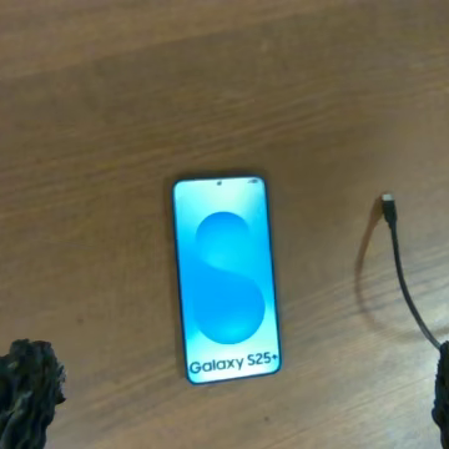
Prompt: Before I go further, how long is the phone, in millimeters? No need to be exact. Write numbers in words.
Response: one hundred fifty-six millimetres

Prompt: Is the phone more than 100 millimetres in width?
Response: no

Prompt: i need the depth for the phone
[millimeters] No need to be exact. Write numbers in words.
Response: three hundred twenty millimetres

